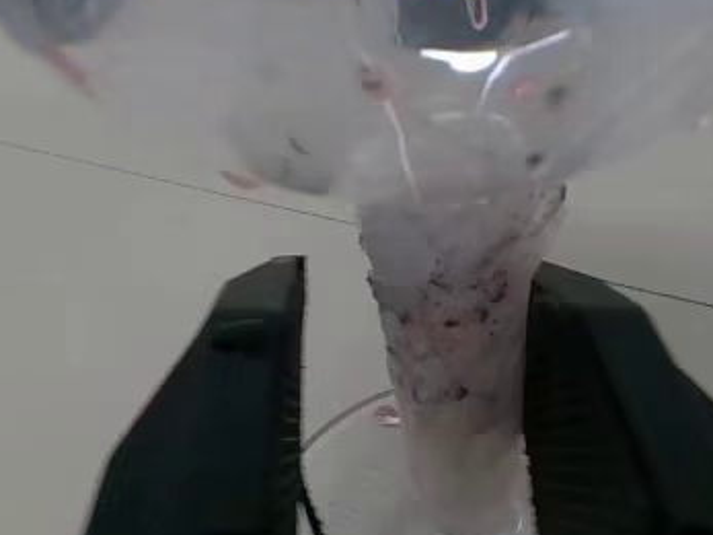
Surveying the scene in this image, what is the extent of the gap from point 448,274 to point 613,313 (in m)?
0.016

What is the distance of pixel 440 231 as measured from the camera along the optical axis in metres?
0.073

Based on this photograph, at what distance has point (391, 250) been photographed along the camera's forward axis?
0.075 metres

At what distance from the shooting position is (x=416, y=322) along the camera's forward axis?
3.16 inches

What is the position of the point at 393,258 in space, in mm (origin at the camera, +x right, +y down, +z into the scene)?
(3, -1, 76)

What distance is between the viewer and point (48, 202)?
0.737ft

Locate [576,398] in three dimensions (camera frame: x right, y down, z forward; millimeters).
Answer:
(20, 12, 74)

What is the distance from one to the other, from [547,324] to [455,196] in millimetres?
15

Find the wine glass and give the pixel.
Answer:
(453, 305)

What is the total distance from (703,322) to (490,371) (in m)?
0.104

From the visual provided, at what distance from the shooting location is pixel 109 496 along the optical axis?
0.213 ft

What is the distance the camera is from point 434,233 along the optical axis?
73 mm

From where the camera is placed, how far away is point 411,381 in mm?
86

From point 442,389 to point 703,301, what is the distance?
0.362ft

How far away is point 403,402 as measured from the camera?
0.089m
